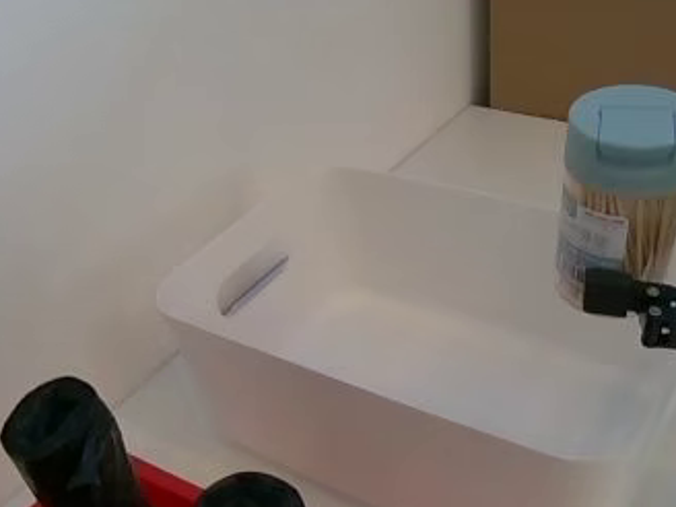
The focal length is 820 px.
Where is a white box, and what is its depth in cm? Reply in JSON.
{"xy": [382, 341], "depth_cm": 61.7}
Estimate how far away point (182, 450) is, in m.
0.55
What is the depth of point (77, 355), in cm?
54.7
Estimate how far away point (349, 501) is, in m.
0.50
